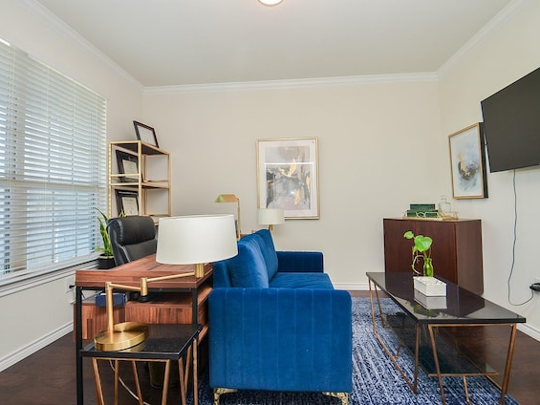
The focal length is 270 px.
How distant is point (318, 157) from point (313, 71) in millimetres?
1025

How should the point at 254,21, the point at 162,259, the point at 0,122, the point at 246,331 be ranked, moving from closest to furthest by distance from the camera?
the point at 162,259 < the point at 246,331 < the point at 0,122 < the point at 254,21

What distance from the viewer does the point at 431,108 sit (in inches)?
130

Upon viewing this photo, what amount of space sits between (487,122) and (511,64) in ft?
1.65

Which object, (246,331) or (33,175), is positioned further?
(33,175)

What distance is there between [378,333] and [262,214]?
5.23 ft

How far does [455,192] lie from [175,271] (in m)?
3.07

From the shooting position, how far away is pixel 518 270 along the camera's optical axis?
2.16 metres

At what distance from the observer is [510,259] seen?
224 cm

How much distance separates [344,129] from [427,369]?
2.67 meters

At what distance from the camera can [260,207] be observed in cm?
349

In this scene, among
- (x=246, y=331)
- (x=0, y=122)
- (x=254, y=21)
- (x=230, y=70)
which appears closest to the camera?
(x=246, y=331)

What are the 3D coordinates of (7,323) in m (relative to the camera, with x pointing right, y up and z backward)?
(-1.83, -0.85, -1.93)

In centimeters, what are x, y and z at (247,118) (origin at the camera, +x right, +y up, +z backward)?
(-30, 110, -354)

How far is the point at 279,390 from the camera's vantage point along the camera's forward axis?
1398mm

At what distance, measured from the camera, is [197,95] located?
3.61m

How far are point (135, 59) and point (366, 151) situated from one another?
9.43 feet

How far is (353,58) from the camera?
2.93 m

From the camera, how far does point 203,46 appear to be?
107 inches

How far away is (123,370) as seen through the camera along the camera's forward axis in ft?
6.08

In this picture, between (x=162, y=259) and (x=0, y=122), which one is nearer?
(x=162, y=259)

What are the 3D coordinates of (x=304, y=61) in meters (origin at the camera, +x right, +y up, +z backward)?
(0.39, 1.58, -2.99)

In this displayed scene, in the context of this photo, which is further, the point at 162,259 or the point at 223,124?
the point at 223,124
